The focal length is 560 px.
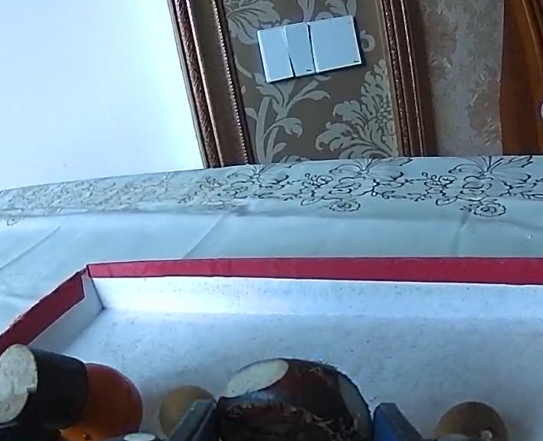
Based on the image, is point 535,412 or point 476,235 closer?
point 535,412

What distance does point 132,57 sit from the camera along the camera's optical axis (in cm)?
90.1

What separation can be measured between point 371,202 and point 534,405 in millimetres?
278

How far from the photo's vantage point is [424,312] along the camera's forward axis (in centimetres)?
29.5

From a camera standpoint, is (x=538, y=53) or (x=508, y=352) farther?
(x=538, y=53)

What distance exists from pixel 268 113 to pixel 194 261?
2.120ft

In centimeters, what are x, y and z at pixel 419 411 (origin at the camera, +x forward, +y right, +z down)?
(23.3, 6.5, 8.3)

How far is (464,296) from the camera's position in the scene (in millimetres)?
285

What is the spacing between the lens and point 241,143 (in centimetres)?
94.8

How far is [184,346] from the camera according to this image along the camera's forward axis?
12.58 inches

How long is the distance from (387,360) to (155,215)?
0.33 meters

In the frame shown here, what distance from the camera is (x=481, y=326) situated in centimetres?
27.7

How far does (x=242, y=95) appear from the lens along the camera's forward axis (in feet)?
3.06

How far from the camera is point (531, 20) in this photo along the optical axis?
988 mm

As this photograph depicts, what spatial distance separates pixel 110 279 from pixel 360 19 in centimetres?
75.9

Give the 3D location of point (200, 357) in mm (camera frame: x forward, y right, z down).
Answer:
(308, -40, 76)

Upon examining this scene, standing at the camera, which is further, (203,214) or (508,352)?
(203,214)
